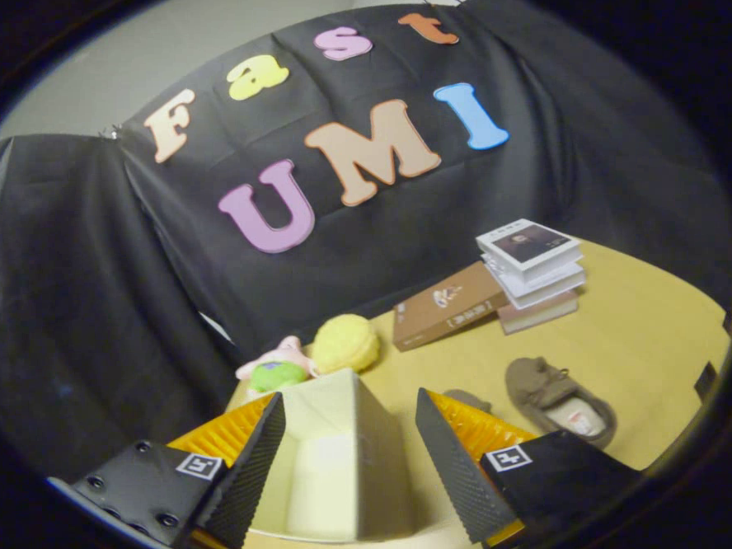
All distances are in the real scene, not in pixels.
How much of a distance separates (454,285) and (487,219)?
375 millimetres

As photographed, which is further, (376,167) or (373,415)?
(376,167)

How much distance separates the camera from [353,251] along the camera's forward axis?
0.90 metres

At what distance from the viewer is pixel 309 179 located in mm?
822

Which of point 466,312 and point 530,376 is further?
point 466,312

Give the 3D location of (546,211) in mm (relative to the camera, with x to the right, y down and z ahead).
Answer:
(652, -270, 792)

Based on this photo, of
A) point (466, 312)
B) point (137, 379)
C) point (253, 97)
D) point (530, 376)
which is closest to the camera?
point (530, 376)

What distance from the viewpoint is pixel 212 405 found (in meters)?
0.82

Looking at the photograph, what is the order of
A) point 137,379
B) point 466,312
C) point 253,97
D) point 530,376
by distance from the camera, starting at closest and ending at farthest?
1. point 530,376
2. point 466,312
3. point 137,379
4. point 253,97

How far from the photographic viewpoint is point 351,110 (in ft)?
2.43

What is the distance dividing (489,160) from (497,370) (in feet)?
2.51

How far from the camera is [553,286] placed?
432 millimetres

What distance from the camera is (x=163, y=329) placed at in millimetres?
794

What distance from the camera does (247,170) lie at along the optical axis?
0.81m

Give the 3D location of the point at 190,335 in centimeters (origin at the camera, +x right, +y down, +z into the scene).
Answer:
(-68.3, 26.5, 86.6)

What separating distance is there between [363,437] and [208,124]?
3.765 ft

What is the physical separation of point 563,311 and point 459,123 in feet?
2.43

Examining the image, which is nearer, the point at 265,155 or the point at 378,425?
the point at 378,425

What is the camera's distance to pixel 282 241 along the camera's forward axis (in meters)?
0.89

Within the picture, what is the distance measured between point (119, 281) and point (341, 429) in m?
0.93

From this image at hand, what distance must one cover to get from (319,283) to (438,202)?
0.52 m

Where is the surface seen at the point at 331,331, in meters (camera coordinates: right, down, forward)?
(-0.075, 0.145, 0.583)

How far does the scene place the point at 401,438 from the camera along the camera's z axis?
32.8cm
